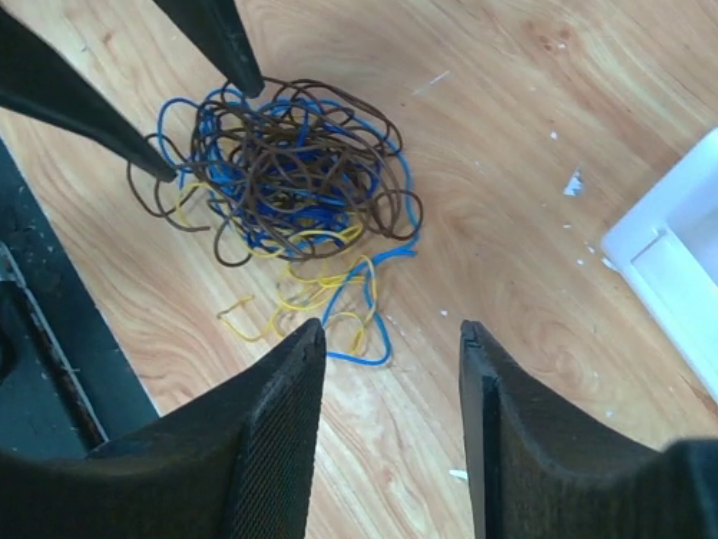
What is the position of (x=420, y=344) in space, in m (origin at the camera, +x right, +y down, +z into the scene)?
(0.029, 0.035, 0.285)

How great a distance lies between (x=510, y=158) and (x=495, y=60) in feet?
0.186

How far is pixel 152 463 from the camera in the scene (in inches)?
2.58

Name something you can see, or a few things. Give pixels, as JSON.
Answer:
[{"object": "cables", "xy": [297, 174]}]

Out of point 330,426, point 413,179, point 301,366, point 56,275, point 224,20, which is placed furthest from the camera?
point 56,275

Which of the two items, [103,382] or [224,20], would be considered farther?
[103,382]

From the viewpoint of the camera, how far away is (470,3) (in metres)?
0.327

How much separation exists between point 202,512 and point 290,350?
59 mm

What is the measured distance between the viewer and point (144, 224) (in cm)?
34.6

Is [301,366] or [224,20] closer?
[301,366]

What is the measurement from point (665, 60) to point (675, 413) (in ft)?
0.557

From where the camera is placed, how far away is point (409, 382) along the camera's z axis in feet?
0.925

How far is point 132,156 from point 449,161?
6.20 inches

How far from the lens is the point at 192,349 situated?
0.317 m

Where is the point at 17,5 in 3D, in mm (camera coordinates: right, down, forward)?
(-223, -174, 421)

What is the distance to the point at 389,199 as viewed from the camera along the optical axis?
0.309 metres

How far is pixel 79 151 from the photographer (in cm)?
37.2

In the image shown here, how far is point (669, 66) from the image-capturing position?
0.287m
